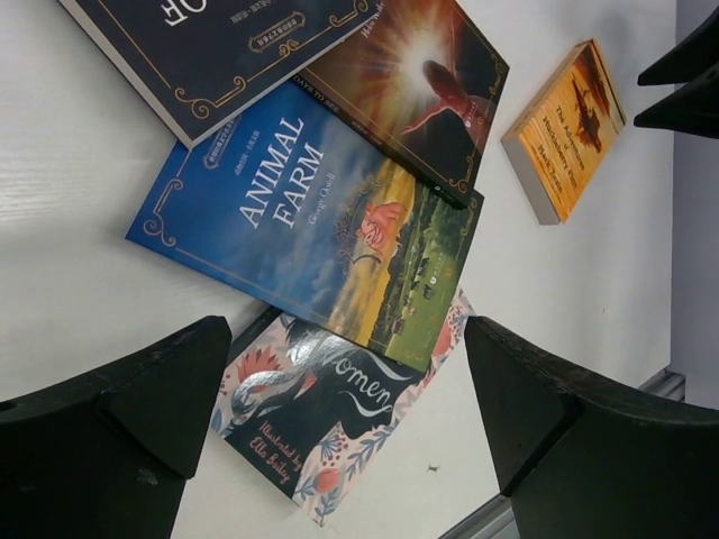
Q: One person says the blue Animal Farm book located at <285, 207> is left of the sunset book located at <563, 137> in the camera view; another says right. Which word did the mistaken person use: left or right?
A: Right
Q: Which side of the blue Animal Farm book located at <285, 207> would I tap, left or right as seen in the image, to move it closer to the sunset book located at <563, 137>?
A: Left
